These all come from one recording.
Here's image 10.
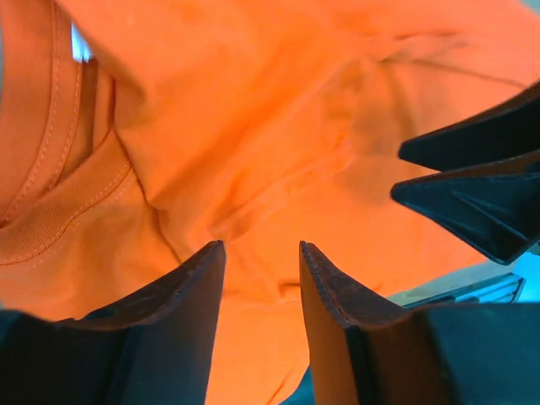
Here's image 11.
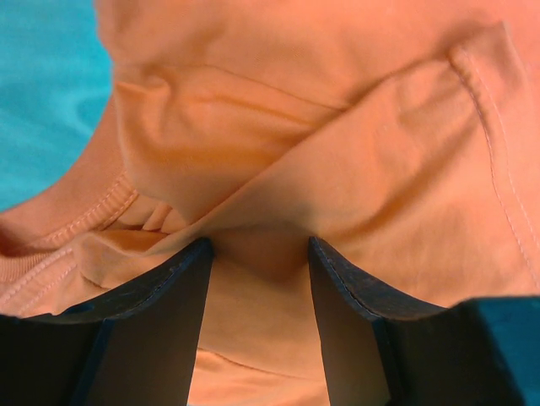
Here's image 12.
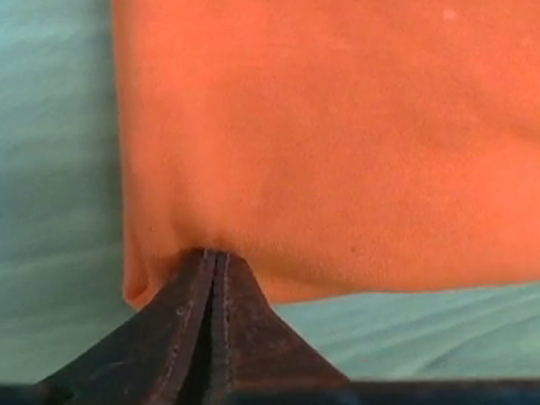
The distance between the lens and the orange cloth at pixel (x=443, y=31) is 0.15 metres.
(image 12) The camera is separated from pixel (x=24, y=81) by 0.13 metres.
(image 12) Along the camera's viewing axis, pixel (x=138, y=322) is 0.10 metres out.
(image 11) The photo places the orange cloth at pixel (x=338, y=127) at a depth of 0.13 metres.
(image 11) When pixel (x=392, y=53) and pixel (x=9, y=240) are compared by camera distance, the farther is pixel (x=9, y=240).
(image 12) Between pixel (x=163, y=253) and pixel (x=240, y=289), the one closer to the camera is pixel (x=240, y=289).
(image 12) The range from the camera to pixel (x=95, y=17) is 0.13 metres.
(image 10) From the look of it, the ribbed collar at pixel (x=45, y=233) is 0.16 metres from the camera.
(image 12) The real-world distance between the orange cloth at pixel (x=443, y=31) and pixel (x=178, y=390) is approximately 0.11 metres.
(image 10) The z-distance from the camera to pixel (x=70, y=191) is 0.16 metres.
